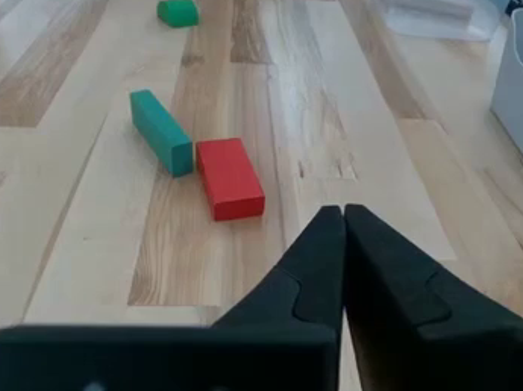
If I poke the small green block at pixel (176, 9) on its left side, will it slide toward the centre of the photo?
yes

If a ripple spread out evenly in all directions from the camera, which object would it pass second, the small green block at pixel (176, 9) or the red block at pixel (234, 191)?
the small green block

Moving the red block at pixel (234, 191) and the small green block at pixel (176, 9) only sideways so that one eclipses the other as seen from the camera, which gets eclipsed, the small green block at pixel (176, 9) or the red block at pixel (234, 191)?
the small green block

